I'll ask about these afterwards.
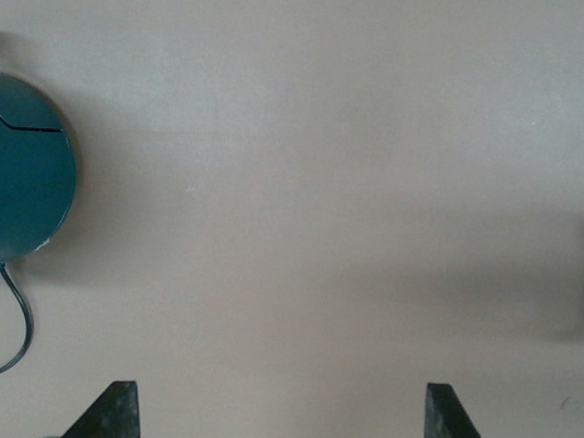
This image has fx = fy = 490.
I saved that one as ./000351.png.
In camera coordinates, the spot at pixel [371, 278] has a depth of 61.9 cm.
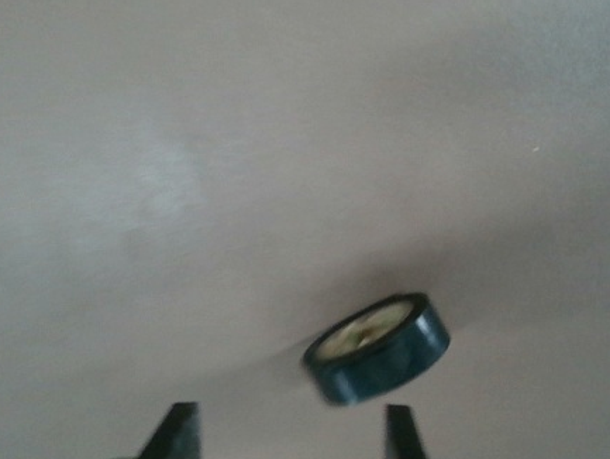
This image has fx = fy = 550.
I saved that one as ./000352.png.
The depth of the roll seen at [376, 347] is 18.9 cm.
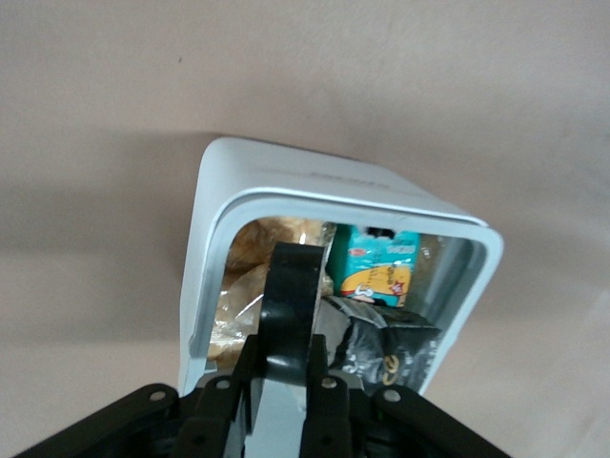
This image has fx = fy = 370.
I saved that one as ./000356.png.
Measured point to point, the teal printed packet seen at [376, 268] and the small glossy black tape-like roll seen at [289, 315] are 7.0 cm apart.
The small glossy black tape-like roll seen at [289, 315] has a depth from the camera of 13.4 cm.
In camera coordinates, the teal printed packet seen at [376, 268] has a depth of 19.0 cm.
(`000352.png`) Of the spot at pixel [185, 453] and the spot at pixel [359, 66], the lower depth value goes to the spot at pixel [185, 453].
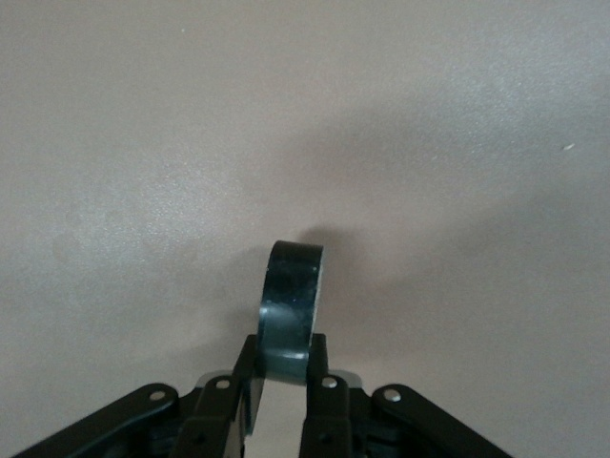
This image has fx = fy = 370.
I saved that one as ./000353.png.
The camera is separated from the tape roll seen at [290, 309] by 12.8 cm.
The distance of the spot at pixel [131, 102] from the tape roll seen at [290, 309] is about 11.5 cm.
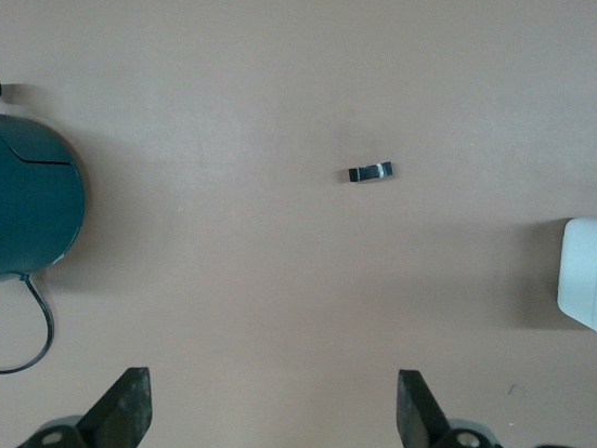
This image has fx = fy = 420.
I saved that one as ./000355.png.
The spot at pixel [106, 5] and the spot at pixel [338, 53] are 33.2 cm apart.
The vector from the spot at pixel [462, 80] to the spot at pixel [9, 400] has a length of 85.3 cm.
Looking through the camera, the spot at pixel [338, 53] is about 58.8 cm away.
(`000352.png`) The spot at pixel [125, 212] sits 23.7 cm from the camera.
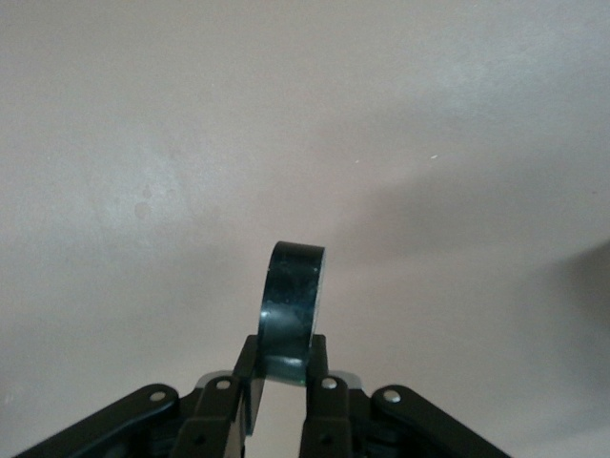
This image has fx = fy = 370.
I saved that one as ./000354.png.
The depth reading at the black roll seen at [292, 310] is 13.1 cm.
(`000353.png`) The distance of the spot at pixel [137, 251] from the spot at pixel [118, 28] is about 9.7 cm.
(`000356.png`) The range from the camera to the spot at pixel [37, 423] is 29.6 cm.
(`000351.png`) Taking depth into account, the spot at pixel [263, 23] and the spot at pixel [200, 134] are 15.1 cm apart.
